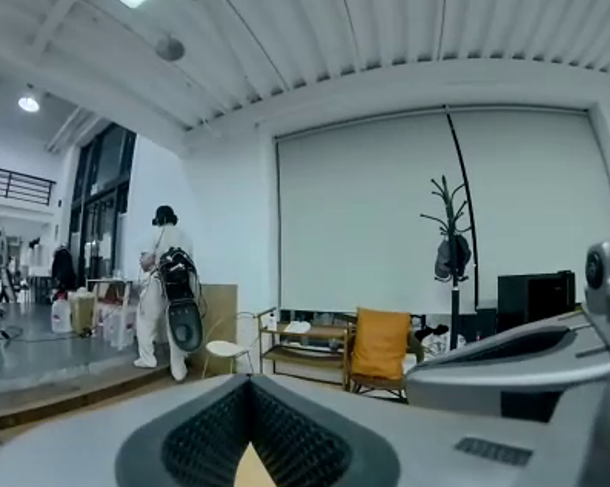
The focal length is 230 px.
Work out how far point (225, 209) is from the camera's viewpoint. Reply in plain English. From the viewpoint of this photo, point (225, 209) is 2.34 m away.
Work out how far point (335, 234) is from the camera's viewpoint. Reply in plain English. From the viewpoint of this photo, point (335, 234) is 2.22 m away.
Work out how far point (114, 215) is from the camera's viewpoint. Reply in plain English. From the viewpoint of this photo, point (114, 215) is 3.35 m away.
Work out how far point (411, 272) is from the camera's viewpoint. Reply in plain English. From the viewpoint of this photo, point (411, 272) is 1.99 m away.
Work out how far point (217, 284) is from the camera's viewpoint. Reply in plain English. From the viewpoint of this photo, point (217, 284) is 2.23 m away.
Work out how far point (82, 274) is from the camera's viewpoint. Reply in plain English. From the viewpoint of this photo, point (82, 274) is 3.47 m away.
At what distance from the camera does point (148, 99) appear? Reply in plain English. Point (148, 99) has a depth from the camera of 1.87 m.
